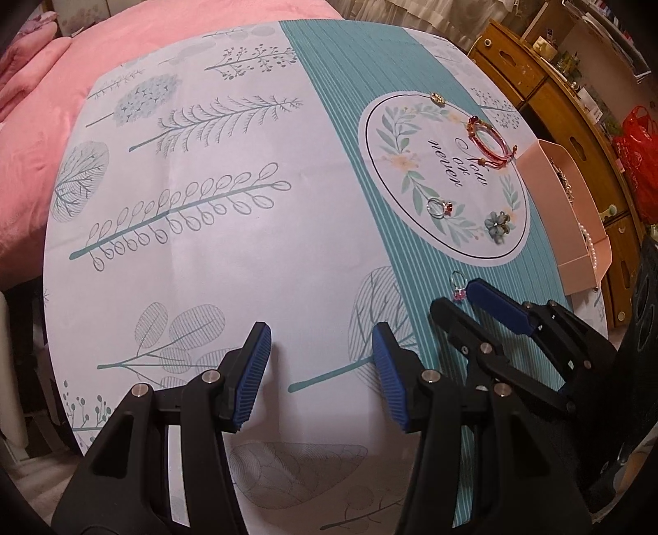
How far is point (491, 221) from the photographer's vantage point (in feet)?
0.592

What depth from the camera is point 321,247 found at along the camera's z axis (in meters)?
0.159

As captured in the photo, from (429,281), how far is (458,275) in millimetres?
28

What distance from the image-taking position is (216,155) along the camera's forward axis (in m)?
0.168

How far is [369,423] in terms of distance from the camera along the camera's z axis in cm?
13.0

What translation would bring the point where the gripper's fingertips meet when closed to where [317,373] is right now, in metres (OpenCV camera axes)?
(-0.003, 0.032, 0.006)

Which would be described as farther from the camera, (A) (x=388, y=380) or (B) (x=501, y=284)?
(B) (x=501, y=284)

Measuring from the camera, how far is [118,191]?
0.490 feet

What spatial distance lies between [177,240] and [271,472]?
16.1 centimetres

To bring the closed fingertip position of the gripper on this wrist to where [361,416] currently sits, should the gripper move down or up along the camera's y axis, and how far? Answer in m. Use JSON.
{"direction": "down", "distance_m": 0.061}

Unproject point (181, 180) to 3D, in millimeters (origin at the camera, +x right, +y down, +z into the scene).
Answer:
(-103, -57, 159)

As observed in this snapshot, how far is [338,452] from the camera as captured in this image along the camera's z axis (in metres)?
0.122

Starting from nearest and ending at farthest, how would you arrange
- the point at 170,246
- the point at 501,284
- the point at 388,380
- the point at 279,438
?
the point at 388,380 → the point at 279,438 → the point at 170,246 → the point at 501,284

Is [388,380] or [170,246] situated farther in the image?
[170,246]

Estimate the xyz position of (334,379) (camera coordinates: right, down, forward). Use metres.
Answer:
(0.007, 0.071, 0.136)

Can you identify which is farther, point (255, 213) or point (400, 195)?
point (400, 195)

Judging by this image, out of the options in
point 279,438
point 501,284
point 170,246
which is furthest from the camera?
point 501,284

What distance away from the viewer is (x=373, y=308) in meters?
0.152

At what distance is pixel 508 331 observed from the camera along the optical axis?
0.161m

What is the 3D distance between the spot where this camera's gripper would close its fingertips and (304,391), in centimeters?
4.3

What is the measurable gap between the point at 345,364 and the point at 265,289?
0.065 meters

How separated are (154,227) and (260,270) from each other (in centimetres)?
8.5

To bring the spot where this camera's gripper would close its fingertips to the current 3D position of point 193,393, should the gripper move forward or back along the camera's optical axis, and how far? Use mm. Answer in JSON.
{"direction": "back", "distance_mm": 66}

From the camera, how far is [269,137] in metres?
0.179

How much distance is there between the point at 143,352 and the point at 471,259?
0.243 meters

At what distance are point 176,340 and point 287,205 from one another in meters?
0.113

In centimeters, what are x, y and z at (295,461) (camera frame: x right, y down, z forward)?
(-1.6, 12.4, 11.7)
